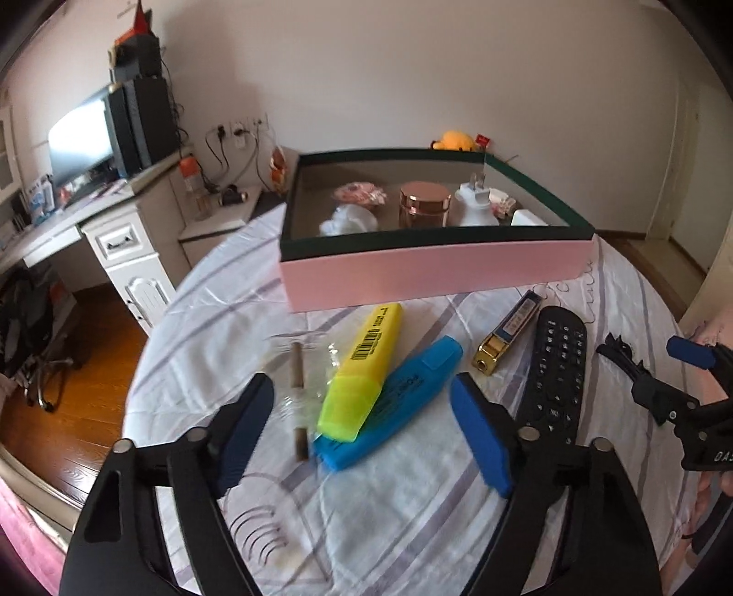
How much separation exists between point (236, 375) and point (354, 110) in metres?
1.211

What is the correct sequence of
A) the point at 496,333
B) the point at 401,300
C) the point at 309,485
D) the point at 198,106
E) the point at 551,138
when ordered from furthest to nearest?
the point at 551,138, the point at 198,106, the point at 401,300, the point at 496,333, the point at 309,485

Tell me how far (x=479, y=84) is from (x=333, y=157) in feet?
3.932

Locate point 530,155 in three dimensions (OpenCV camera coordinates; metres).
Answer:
(0.954, -0.820, 1.213)

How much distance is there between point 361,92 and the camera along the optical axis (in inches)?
37.59

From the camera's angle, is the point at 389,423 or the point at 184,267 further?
the point at 184,267

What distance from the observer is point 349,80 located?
91.3 cm

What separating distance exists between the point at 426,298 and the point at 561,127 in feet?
5.736

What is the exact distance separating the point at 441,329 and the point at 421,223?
0.312ft

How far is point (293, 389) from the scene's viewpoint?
0.146 metres

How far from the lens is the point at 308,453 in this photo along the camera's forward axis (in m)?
0.124

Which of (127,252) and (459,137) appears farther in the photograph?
(459,137)

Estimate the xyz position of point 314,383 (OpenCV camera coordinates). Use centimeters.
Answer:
(-2.6, 4.6, 15.4)

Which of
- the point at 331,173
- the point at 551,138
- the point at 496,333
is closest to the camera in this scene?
the point at 496,333

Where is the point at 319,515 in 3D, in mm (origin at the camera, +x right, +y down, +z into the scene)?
(-19, 100, 103)

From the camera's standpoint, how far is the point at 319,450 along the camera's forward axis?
0.404ft

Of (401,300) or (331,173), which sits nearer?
(401,300)

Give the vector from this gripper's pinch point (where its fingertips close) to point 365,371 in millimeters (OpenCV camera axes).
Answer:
(3, -1, 6)

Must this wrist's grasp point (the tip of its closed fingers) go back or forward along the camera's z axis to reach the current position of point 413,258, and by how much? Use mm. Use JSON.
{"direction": "forward", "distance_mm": 55}

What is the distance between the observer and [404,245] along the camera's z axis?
0.180 metres

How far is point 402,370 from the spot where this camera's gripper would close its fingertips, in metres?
0.033

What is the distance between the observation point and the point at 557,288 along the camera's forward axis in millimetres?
213

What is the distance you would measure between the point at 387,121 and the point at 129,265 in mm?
1188

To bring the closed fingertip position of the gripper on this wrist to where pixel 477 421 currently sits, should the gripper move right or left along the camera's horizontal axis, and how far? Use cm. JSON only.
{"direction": "right", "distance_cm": 3.9}

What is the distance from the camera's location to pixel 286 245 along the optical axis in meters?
0.170

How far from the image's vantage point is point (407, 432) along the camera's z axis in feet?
0.443

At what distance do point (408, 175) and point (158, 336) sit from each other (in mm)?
357
